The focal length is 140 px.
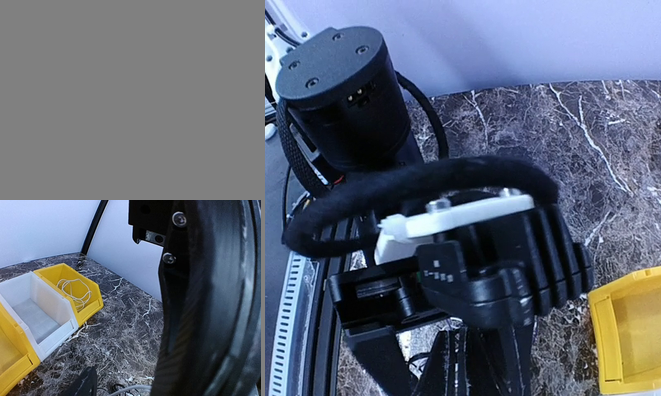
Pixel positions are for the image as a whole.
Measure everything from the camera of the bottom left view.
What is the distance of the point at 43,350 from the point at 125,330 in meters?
0.240

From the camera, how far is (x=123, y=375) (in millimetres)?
277

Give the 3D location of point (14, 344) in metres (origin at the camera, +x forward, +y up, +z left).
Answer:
(0.204, -0.090, 0.224)

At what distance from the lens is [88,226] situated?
715mm

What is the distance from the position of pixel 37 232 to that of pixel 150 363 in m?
0.619

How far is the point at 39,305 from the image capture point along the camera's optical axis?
1.026 feet

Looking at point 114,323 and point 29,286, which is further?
point 114,323

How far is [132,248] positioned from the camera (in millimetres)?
705

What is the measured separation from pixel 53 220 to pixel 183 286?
63.1 cm

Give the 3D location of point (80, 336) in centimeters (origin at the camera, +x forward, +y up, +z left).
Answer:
(31.4, -9.1, 11.1)

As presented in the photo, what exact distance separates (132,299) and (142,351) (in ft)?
0.808

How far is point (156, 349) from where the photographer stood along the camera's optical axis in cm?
38.8

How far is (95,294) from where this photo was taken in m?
0.386

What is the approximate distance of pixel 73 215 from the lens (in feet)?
1.832

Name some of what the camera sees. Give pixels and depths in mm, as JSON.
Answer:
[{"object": "white bin", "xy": [53, 302], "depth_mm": 286}]

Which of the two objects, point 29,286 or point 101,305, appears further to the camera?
point 101,305

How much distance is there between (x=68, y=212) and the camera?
0.523 meters

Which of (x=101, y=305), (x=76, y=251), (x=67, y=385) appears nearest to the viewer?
(x=67, y=385)
